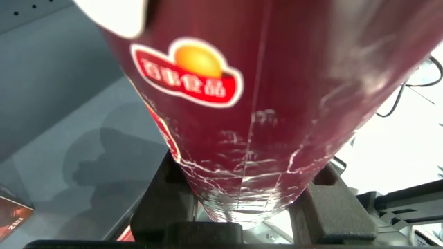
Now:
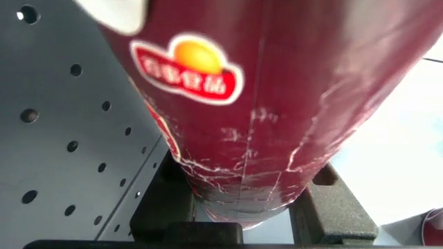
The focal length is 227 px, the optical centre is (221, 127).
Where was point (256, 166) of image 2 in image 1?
on the gripper
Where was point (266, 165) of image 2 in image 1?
on the gripper
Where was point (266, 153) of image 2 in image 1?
on the gripper
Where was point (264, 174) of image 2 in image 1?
on the gripper
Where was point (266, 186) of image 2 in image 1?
on the gripper
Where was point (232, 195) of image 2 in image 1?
on the gripper
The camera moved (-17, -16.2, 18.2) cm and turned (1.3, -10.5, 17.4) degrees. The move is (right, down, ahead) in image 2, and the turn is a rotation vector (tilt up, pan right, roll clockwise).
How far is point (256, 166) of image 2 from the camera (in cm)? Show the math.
Match in image 1: it moves with the camera, so can't triangulate
Estimated depth ≈ 5.5 cm
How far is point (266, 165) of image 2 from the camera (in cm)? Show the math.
Match in image 1: it moves with the camera, so can't triangulate
Estimated depth ≈ 5.4 cm
